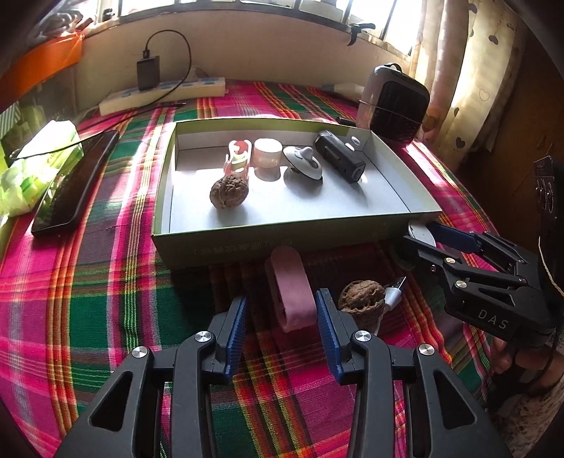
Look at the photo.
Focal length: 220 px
Question: Check whether the spot at pixel (x=215, y=347) lies at a greater depth than the spot at pixel (x=346, y=253).
A) Yes
B) No
Answer: B) No

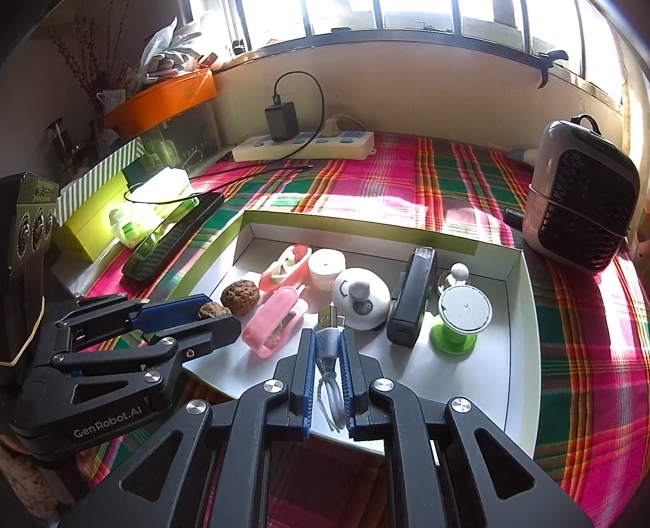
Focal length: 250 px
Question: Check whether the spot at pixel (x=383, y=295) lies at a greater depth than the spot at pixel (x=274, y=419).
A) No
B) Yes
Answer: B) Yes

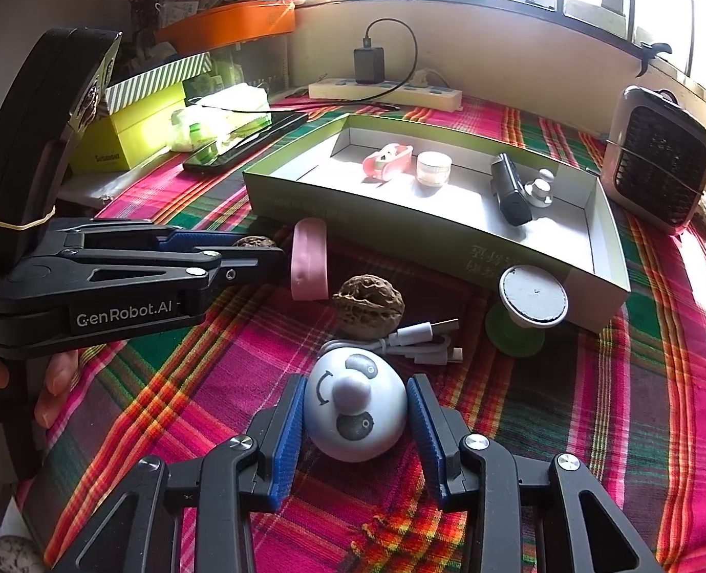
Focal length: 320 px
Question: Check whether the spot at pixel (x=295, y=218) lies at a greater depth than the spot at pixel (x=273, y=480).
A) Yes
B) No
Answer: A) Yes

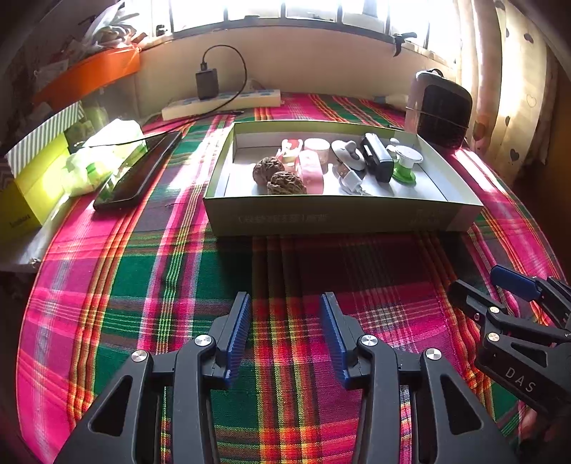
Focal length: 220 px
Question: Check whether the spot at pixel (x=129, y=150) lies at a greater depth than the spot at pixel (x=237, y=183).
A) No
B) Yes
Answer: B) Yes

